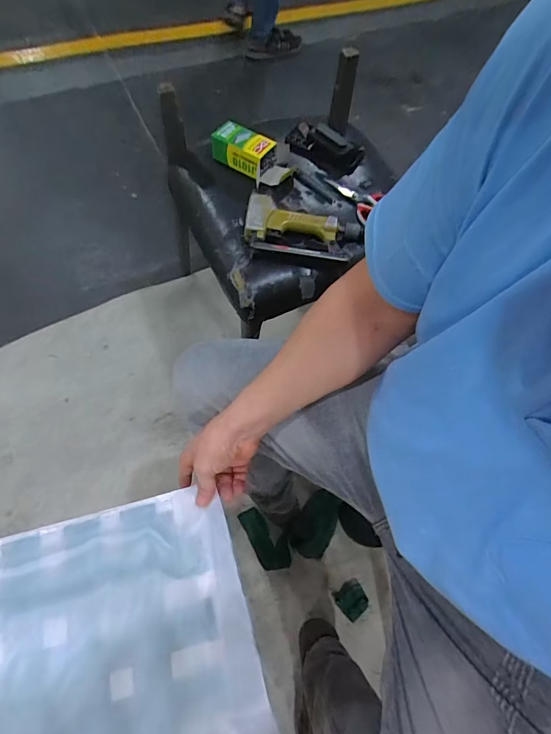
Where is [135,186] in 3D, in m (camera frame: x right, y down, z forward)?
(-0.488, -0.631, 1.413)

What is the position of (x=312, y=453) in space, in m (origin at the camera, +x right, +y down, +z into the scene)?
(0.048, 0.114, 0.534)

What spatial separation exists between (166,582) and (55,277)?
1.096 m

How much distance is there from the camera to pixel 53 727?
464 millimetres

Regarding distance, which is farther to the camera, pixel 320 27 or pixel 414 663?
pixel 320 27

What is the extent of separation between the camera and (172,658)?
48.7cm

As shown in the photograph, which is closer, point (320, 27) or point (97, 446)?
point (97, 446)

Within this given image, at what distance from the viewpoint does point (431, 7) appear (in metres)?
1.931

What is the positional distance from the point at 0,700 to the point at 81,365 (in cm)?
79.9

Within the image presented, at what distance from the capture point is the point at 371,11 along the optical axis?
6.354ft

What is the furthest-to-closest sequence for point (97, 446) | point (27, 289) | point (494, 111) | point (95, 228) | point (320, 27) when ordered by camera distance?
point (320, 27)
point (95, 228)
point (27, 289)
point (97, 446)
point (494, 111)

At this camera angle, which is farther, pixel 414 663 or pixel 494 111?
pixel 414 663

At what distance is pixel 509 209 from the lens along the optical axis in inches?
8.88

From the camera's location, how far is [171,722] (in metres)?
0.460

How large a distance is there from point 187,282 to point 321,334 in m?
0.889

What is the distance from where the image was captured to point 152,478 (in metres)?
0.987

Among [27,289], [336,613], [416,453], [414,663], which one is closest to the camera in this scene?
[416,453]

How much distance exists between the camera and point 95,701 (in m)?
0.472

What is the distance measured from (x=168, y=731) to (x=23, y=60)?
8.158ft

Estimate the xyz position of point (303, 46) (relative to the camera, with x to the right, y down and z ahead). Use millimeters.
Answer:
(125, -1437, 1818)

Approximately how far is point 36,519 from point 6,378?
1.334 ft

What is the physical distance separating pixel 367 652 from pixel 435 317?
0.836m

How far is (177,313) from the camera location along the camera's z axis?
1196 millimetres
